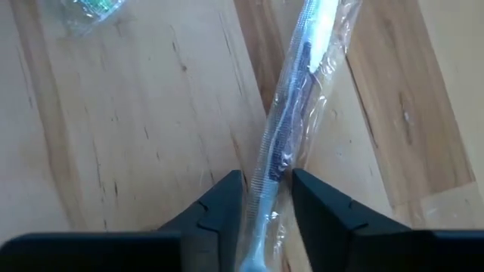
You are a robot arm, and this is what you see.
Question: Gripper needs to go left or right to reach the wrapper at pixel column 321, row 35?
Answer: The side of the gripper that the wrapper at pixel column 321, row 35 is on is the right.

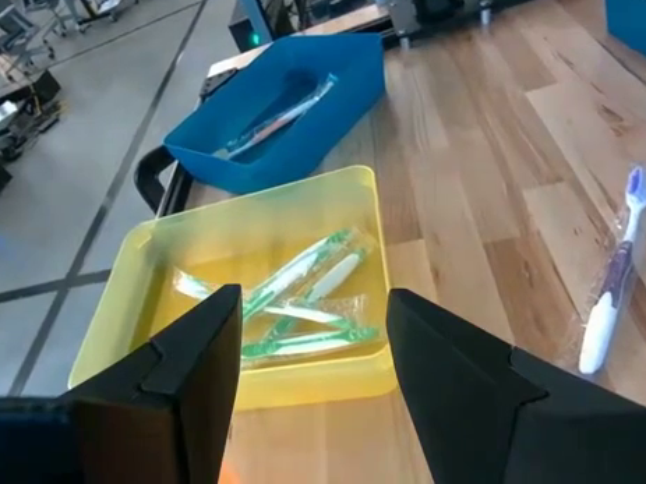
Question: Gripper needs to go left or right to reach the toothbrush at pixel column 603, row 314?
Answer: The side of the gripper that the toothbrush at pixel column 603, row 314 is on is the right.

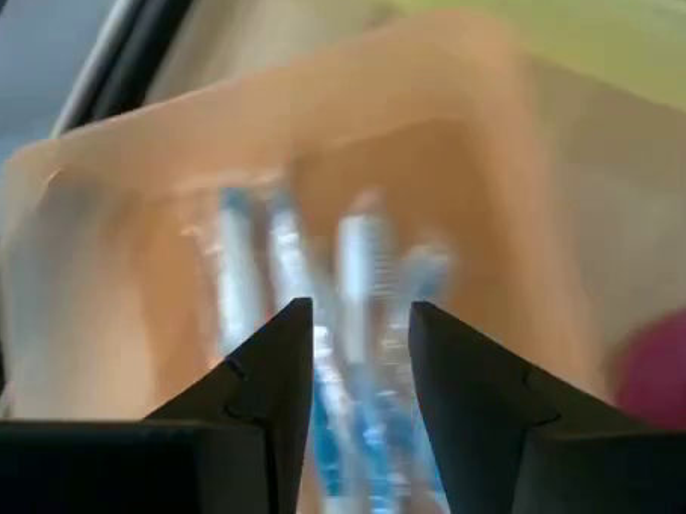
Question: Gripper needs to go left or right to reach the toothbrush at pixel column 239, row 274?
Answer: The side of the gripper that the toothbrush at pixel column 239, row 274 is on is the left.

